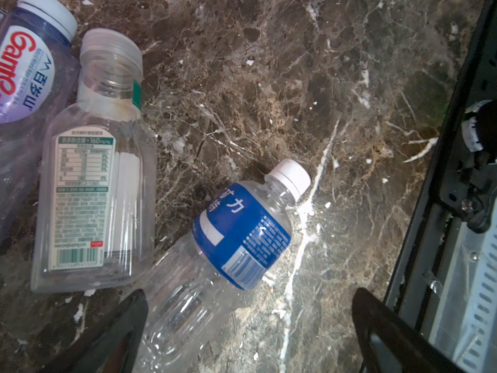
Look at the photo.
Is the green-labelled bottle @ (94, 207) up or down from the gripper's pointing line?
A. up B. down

A

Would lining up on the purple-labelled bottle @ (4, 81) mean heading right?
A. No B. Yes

A

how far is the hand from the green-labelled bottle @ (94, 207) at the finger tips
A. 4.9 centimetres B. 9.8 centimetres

B

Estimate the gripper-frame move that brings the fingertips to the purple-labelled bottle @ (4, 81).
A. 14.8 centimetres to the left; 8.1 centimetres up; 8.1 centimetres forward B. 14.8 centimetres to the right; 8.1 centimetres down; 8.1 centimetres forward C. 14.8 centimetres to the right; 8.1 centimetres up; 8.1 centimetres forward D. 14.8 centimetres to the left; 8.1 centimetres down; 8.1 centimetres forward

A

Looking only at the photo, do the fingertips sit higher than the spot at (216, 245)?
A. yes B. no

B

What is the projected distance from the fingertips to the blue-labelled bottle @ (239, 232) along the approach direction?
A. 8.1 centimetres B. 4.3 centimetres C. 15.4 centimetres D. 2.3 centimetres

B

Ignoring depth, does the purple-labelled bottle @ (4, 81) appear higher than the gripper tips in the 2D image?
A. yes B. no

A

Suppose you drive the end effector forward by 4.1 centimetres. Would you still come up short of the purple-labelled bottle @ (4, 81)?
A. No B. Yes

B

